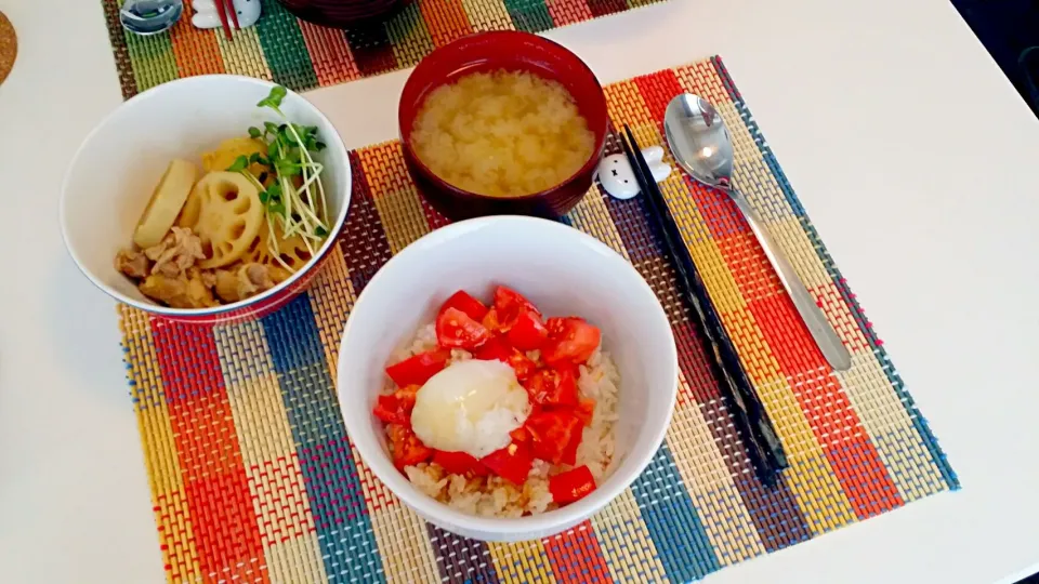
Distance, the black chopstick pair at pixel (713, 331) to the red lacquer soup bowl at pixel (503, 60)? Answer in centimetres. 17.4
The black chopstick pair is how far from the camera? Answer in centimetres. 52.9
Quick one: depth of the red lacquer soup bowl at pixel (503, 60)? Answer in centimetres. 54.2
